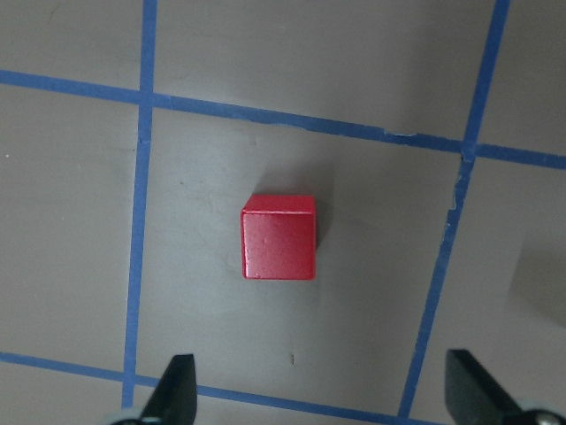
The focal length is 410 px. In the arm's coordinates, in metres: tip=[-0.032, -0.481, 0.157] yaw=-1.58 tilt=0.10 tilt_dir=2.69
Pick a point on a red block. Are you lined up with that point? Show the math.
Red block: at (278, 221)
Spot straight below the gripper: (312, 265)
Offset right in the image ≈ -0.022 m
Offset up in the image ≈ 0.030 m
Image right, in the arm's axes = (cos(yaw), sin(yaw)) = (cos(-1.58), sin(-1.58)) = (-0.009, -1.000)
Image up, in the arm's axes = (-sin(yaw), cos(yaw)) = (1.000, -0.009)
Move = offset right × image right + offset up × image up = -0.022 × (-0.009, -1.000) + 0.030 × (1.000, -0.009) = (0.030, 0.022) m
New position = tip + move = (-0.032, -0.481) + (0.030, 0.022) = (-0.002, -0.459) m
Distance to move = √(0.030² + 0.022²) = 0.037 m
Lined up (within 0.02 m)? 0.037 ≥ 0.02, so no
